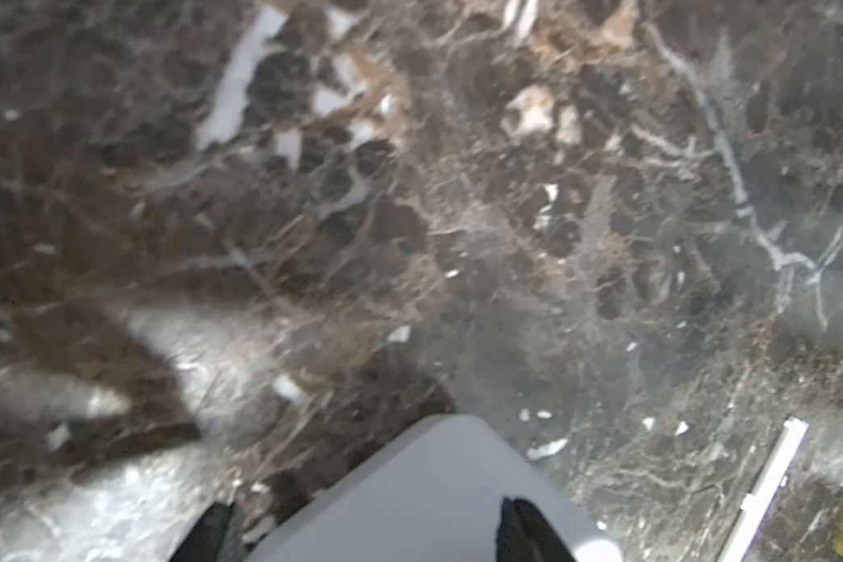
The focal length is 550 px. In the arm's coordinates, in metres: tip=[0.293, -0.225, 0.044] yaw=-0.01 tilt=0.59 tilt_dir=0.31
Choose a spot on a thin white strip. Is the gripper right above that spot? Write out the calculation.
Thin white strip: pixel (789, 444)
Spot straight below the gripper: (288, 429)
Error right in the image ≈ 0.279 m
Error up in the image ≈ -0.115 m
Image right, in the arm's axes = (cos(yaw), sin(yaw)) = (cos(-0.01), sin(-0.01)) = (1.000, -0.010)
Image up, in the arm's axes = (-sin(yaw), cos(yaw)) = (0.010, 1.000)
Move = error right × image right + error up × image up = 0.279 × (1.000, -0.010) + (-0.115) × (0.010, 1.000) = (0.278, -0.118) m
Goal = tip + move = (0.293, -0.225) + (0.278, -0.118) = (0.571, -0.343) m
Distance to move = √(0.278² + (-0.118)²) = 0.302 m
Lined up (within 0.02 m)? 0.302 ≥ 0.02, so no
